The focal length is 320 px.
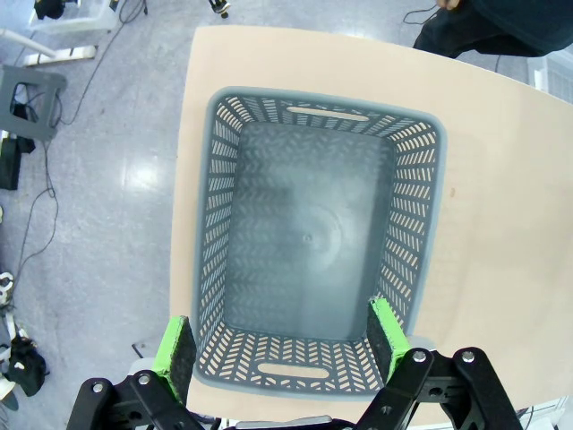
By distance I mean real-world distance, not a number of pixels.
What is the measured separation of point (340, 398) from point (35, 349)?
6.718 feet

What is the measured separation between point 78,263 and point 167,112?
853 mm

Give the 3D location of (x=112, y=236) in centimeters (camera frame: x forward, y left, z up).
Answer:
(132.5, 78.7, -8.1)

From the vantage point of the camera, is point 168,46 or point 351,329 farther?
point 168,46

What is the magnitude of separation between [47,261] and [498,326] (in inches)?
72.77

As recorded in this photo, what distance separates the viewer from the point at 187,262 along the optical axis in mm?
428

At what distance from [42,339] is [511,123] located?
7.343 feet

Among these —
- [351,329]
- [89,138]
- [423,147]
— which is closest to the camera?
[423,147]

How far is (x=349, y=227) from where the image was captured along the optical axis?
1.339ft

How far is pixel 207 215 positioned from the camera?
11.84 inches

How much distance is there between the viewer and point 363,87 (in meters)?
0.386

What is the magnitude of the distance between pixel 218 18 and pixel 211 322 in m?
1.285

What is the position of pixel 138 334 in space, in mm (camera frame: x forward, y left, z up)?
(1390, 715, -564)

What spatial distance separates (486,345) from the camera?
0.434 metres

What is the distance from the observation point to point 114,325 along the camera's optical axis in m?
1.389

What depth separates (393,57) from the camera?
379 mm

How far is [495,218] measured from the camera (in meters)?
0.404

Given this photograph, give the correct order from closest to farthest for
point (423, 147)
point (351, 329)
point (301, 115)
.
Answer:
point (423, 147) → point (301, 115) → point (351, 329)

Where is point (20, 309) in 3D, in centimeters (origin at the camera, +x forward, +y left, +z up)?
(141.4, 159.5, -54.8)

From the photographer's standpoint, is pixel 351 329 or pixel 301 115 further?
pixel 351 329

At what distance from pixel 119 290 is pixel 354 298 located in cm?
130.3

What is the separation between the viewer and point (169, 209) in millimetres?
1300

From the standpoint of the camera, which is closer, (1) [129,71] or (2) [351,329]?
(2) [351,329]
